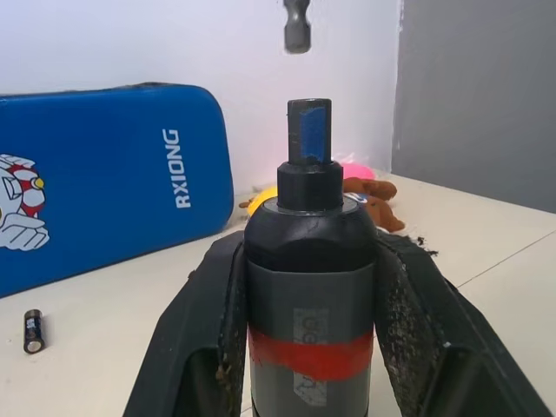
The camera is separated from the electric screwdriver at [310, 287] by 3 inches.
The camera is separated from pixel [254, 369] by 4 inches.
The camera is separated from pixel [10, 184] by 13 inches.
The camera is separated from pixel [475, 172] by 27 inches.
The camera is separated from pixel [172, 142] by 16 inches.
